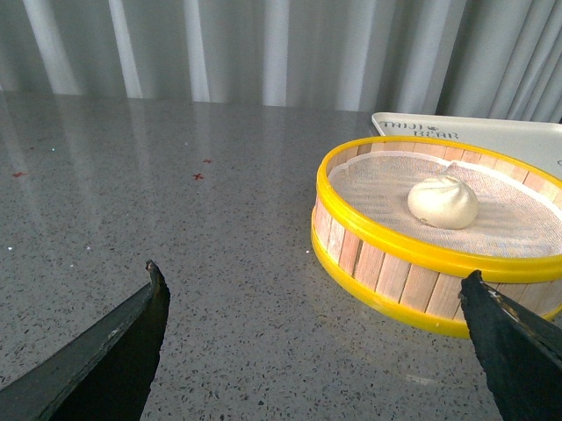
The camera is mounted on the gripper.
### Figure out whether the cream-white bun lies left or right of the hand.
Right

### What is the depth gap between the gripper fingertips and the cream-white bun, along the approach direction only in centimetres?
17.9 cm

